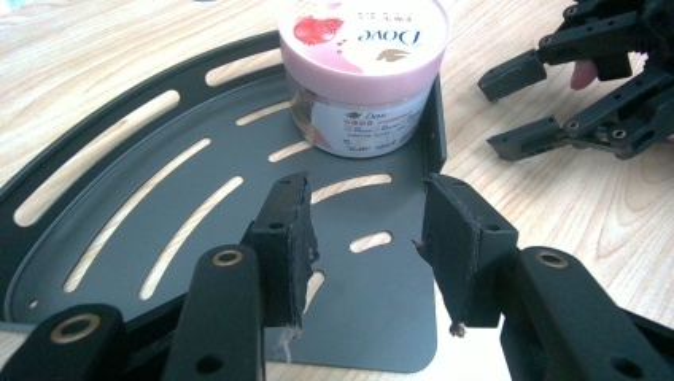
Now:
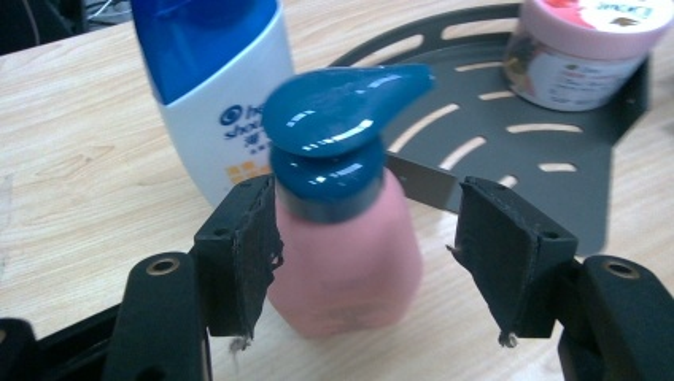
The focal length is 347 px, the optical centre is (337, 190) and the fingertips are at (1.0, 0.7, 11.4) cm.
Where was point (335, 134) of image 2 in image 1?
out of view
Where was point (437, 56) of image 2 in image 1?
[210, 109]
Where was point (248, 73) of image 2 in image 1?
out of view
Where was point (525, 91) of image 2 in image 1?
[319, 142]
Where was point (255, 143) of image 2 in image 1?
out of view
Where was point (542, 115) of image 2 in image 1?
[346, 166]
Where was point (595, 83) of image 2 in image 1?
[387, 126]
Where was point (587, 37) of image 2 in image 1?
[355, 83]
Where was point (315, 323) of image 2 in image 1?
out of view
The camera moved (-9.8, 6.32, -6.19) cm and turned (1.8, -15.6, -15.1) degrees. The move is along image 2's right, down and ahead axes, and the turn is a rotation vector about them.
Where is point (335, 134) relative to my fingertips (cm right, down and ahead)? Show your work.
Match in image 1: out of view, so can't triangulate
Depth ≈ 8.2 cm
Right of the camera = (x - centre x) · depth / focal length = (335 - 337) · 8.2 / 347 = 0.0 cm
Down from the camera = (y - centre y) · depth / focal length = (134 - 190) · 8.2 / 347 = -1.3 cm
Offset = (right, down, depth) - fingertips = (0.0, -1.3, 8.2) - (1.0, 0.7, 11.4) = (-1.0, -2.0, -3.2) cm
Would the fingertips close on that exact spot? no
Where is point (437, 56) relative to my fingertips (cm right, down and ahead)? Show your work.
Match in image 1: (210, 109)
Lens distortion: small
Corrected for the turn = (210, 109) rotated by (-1.8, 15.6, 15.1) degrees = (331, 108)
Shift in x = 331 - 437 = -106 px
Pixels from centre = 331 - 337 = -6 px
Depth = (focal length · move right - pixels from centre · move ahead) / shift = (347 · (-9.8) - (-6) · (-6.19)) / (-106) = (-3400.6 - 37.14) / (-106) = -3437.74 / (-106) = 32.4 cm
Right of the camera ≈ 9.5 cm
Down from the camera ≈ -12.7 cm
Offset = (right, down, depth) - fingertips = (9.5, -12.7, 32.4) - (1.0, 0.7, 11.4) = (8.5, -13.4, 21.0) cm
Would the fingertips close on that exact spot? no
